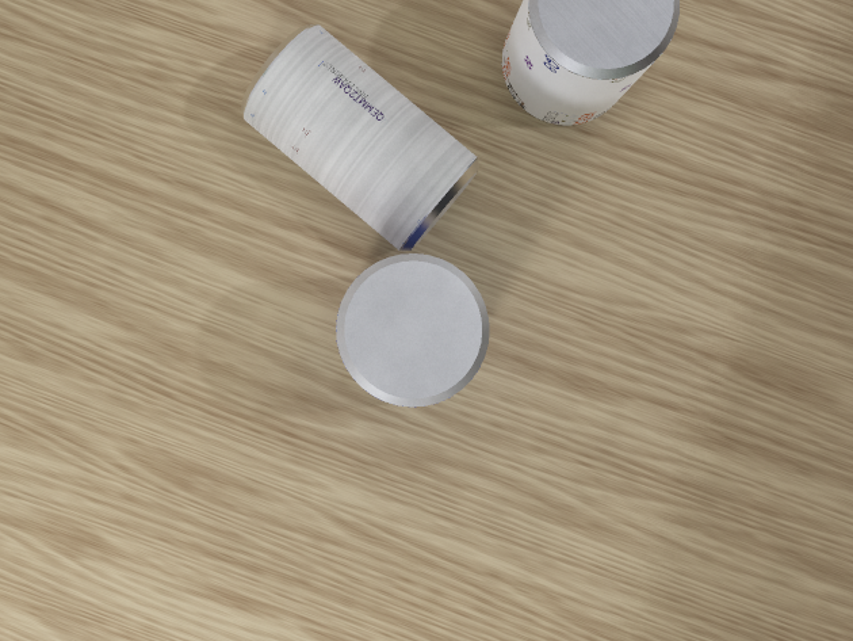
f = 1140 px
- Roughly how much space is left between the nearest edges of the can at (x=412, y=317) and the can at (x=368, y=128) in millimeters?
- ~9 millimeters
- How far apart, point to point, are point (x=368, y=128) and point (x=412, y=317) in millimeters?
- ~112 millimeters
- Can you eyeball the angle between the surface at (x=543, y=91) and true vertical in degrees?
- ~0°
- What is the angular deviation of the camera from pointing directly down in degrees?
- ~5°
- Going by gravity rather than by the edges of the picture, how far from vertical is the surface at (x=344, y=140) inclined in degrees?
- ~70°
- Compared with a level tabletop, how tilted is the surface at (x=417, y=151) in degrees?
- ~17°
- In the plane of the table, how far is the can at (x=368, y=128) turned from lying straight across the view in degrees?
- ~40°
